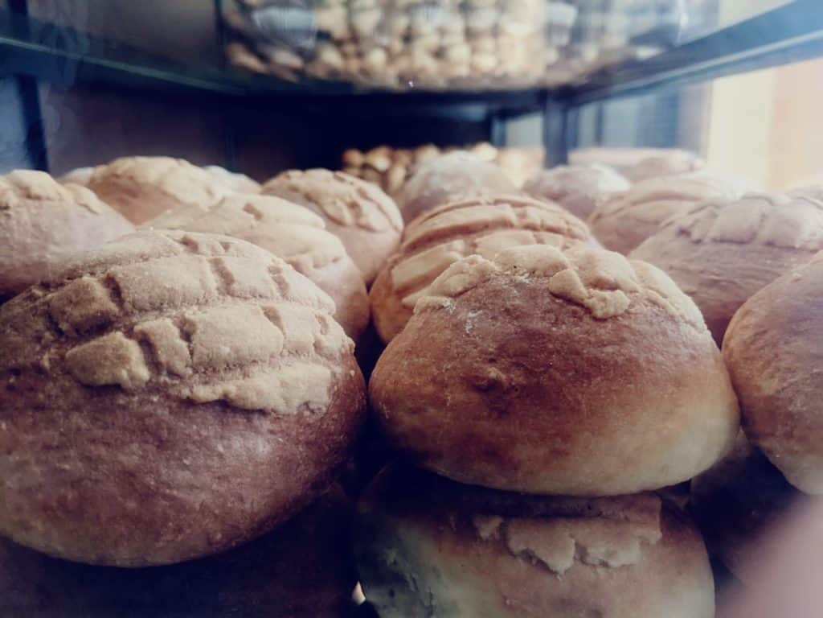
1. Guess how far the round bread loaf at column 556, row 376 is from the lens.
30.8 cm.
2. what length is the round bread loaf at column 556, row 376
11.7 cm.
